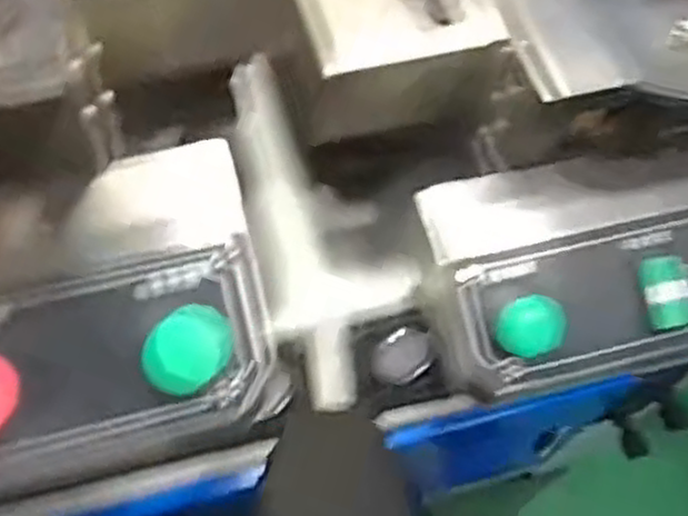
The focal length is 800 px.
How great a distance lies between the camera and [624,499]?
4.908 feet

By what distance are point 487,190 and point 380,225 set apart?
16.4 centimetres

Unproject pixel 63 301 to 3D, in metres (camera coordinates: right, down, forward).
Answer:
(-0.154, 0.024, 0.437)

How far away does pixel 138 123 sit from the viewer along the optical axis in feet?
1.885

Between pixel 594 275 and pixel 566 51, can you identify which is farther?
pixel 594 275

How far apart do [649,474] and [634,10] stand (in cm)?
111.6

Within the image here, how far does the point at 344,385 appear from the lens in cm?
73.3

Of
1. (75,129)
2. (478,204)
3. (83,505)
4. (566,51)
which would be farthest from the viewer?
(83,505)

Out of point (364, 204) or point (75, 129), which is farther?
point (364, 204)

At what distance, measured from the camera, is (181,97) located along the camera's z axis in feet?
1.912

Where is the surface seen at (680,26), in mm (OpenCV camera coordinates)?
(228, -158, 547)

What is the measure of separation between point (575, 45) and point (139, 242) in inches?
12.35

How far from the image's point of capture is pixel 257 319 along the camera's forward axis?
0.455 metres

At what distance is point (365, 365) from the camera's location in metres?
0.735

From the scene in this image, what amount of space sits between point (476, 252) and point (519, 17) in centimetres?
16.7

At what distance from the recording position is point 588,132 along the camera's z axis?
2.011 ft

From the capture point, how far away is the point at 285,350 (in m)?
0.701

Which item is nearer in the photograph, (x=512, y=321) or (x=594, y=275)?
(x=512, y=321)

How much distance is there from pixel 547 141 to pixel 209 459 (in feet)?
1.304

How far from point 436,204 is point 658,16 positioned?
0.204m

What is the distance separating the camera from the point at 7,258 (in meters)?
0.443

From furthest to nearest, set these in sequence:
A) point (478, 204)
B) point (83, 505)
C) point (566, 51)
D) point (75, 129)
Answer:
point (83, 505) → point (478, 204) → point (566, 51) → point (75, 129)

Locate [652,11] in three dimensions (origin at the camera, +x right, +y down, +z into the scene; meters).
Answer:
(0.219, -0.175, 0.570)
